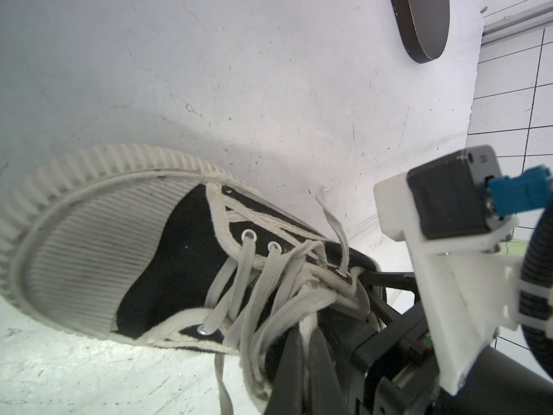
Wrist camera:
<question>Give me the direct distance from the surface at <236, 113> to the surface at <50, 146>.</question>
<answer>97 millimetres.</answer>
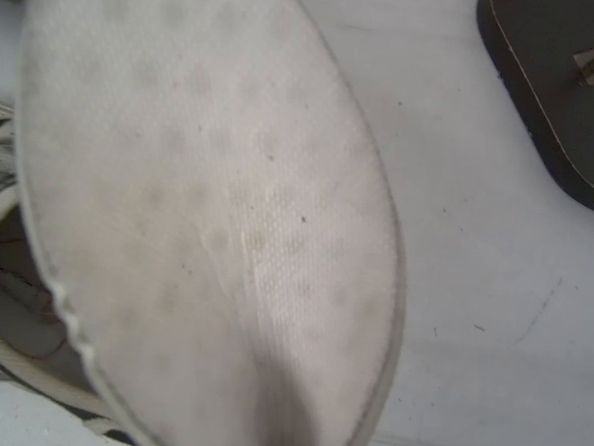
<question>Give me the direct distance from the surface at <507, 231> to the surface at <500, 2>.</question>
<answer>173 millimetres.</answer>
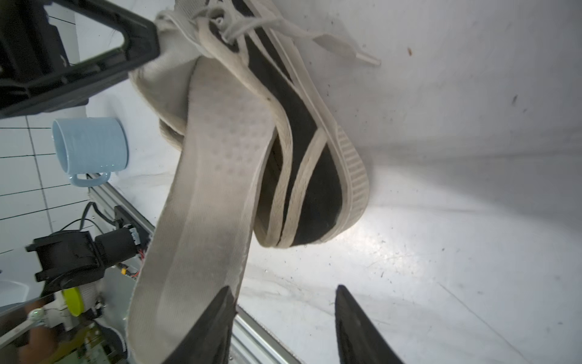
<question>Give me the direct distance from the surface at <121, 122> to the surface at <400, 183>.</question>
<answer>483 millimetres.</answer>
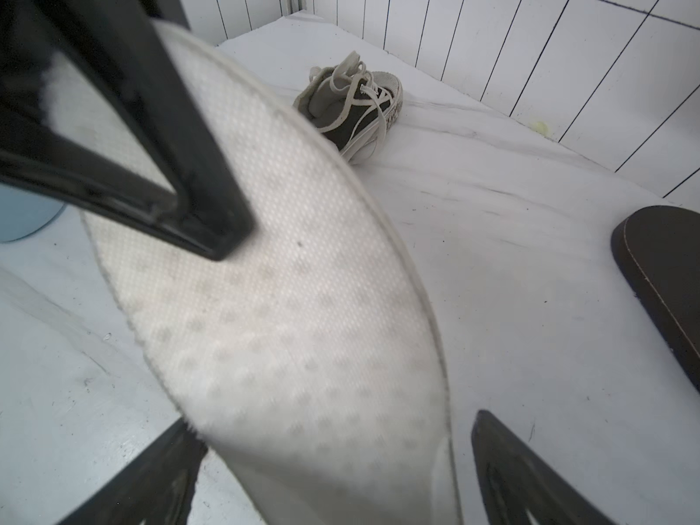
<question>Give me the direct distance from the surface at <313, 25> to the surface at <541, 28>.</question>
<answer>446 millimetres.</answer>
